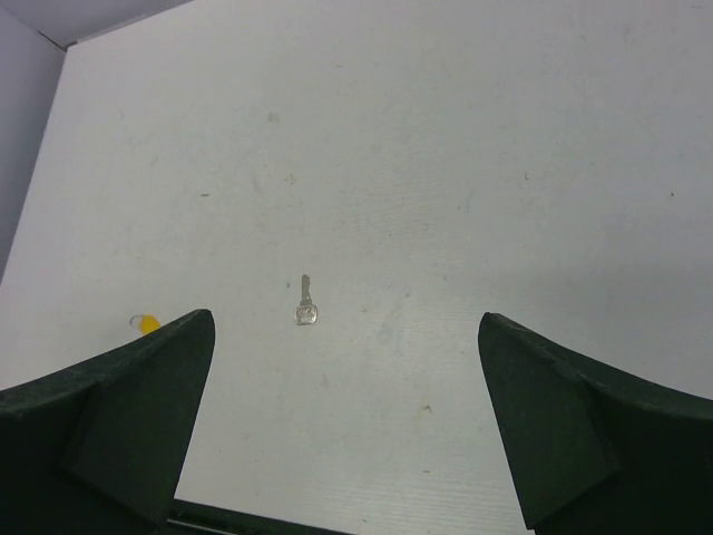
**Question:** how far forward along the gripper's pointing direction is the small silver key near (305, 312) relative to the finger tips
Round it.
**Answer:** 0.17 meters.

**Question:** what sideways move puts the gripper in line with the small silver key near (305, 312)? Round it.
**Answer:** Left by 0.05 meters.

